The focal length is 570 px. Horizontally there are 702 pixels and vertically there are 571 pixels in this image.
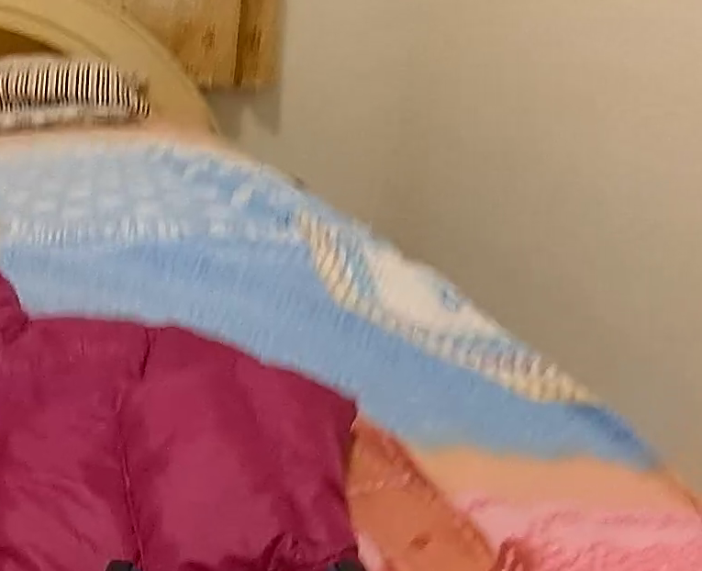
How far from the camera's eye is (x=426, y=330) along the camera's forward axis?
38.9 centimetres

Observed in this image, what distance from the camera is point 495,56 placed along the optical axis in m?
1.562

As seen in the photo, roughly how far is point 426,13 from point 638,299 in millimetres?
1162

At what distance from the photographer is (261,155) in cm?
185.2

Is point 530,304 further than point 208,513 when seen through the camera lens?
Yes

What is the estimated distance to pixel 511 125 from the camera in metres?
1.537

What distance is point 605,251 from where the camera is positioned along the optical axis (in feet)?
4.236

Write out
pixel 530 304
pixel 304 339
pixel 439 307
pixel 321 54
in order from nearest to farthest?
pixel 304 339, pixel 439 307, pixel 530 304, pixel 321 54

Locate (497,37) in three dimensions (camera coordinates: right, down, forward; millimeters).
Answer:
(458, -753, 1541)

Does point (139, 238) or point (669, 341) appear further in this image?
point (669, 341)

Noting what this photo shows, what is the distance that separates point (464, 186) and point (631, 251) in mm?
611

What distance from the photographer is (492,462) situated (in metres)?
0.257

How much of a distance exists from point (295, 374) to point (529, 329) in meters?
1.393

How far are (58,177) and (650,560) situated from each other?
0.740 meters

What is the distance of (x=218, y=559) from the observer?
13.2 centimetres

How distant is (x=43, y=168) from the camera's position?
724 millimetres

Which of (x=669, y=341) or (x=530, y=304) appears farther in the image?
(x=530, y=304)

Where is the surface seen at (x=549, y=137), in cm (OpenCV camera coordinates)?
(53.5, -41.5, 142.4)

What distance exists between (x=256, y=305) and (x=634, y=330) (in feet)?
3.684

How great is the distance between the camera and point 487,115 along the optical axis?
160.8cm

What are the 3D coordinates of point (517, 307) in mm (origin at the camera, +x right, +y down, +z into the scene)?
(465, 44, 1545)

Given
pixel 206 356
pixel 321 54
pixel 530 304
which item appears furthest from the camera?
pixel 321 54

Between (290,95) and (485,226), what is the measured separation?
750mm
